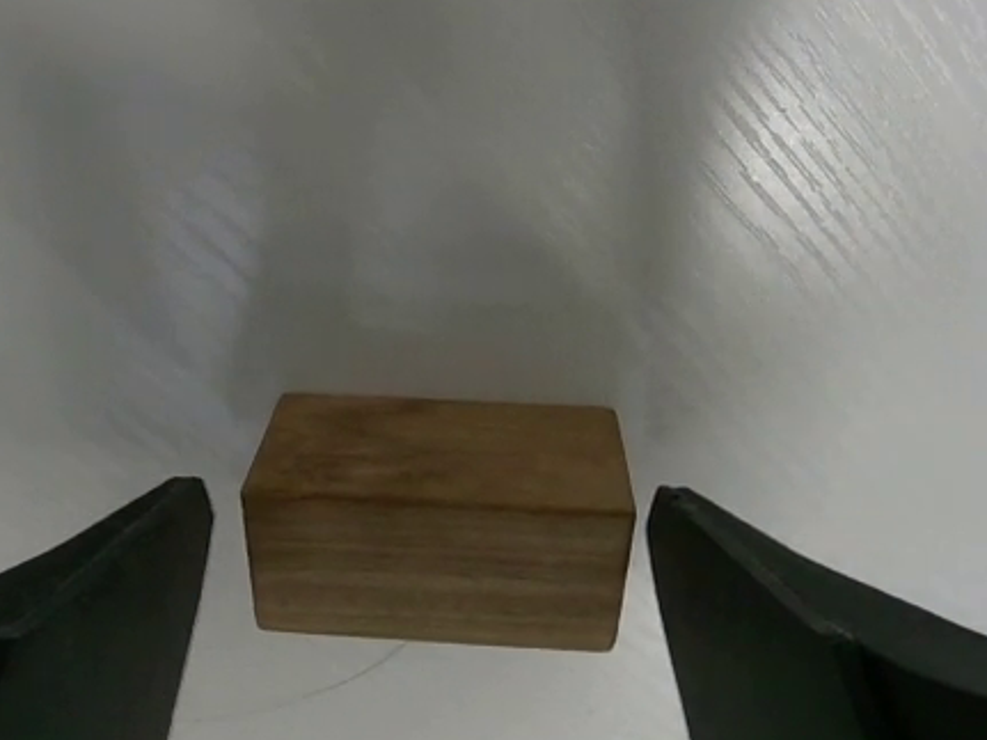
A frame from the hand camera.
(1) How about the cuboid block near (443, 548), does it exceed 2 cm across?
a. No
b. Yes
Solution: b
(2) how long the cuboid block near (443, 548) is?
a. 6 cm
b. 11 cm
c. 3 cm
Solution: a
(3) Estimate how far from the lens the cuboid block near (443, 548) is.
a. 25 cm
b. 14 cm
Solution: b
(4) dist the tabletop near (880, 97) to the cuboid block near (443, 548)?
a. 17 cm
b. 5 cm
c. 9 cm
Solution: c
